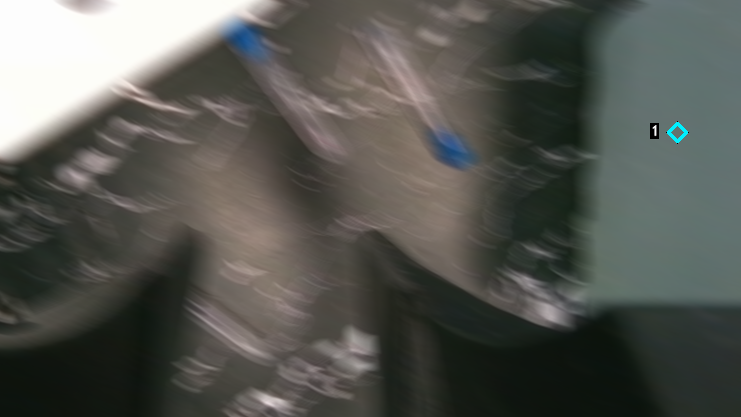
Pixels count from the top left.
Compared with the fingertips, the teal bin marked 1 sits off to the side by 142 millimetres to the right.
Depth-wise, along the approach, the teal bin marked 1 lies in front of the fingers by 39 millimetres.
